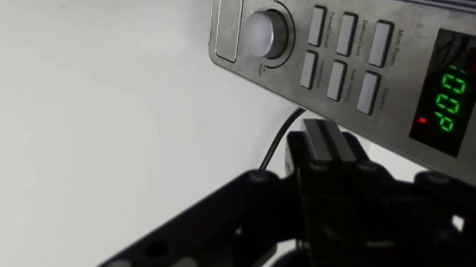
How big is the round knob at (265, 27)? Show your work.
Real size ≈ 2.9 cm
Endpoints: (265, 11), (265, 57)
Apparent size = 57 − 11 = 46 px
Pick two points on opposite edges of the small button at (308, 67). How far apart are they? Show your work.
Real size ≈ 2.2 cm
Endpoints: (305, 87), (311, 51)
Apparent size = √((311 − 305)² + (87 − 51)²) = 36 px
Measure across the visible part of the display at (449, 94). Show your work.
Real size ≈ 5.4 cm
Endpoints: (434, 148), (468, 34)
Apparent size = √((468 − 434)² + (148 − 34)²) = 119 px
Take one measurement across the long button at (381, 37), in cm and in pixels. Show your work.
Real size ≈ 2.2 cm
Endpoints: (375, 65), (385, 22)
Apparent size = √((385 − 375)² + (65 − 22)²) = 44 px
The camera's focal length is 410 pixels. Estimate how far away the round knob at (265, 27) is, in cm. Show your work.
Distance = focal length × real size ÷ apparent size = 410 × 2.9 ÷ 46 = 25.8 cm
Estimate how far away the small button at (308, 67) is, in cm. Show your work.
Distance = focal length × real size ÷ apparent size = 410 × 2.2 ÷ 36 = 25.1 cm
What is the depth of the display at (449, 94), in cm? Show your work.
Distance = focal length × real size ÷ apparent size = 410 × 5.4 ÷ 119 = 18.6 cm
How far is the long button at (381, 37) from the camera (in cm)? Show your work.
Distance = focal length × real size ÷ apparent size = 410 × 2.2 ÷ 44 = 20.5 cm
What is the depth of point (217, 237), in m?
0.098
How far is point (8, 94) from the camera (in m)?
0.268
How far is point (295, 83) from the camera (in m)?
0.261
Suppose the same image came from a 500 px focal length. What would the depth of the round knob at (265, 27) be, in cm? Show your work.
Distance = focal length × real size ÷ apparent size = 500 × 2.9 ÷ 46 = 31.5 cm
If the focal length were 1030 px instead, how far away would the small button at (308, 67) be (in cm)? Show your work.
Distance = focal length × real size ÷ apparent size = 1030 × 2.2 ÷ 36 = 62.9 cm
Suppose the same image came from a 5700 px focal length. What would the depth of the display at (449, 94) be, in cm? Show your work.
Distance = focal length × real size ÷ apparent size = 5700 × 5.4 ÷ 119 = 258.7 cm
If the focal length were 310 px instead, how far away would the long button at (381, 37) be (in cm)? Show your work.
Distance = focal length × real size ÷ apparent size = 310 × 2.2 ÷ 44 = 15.5 cm
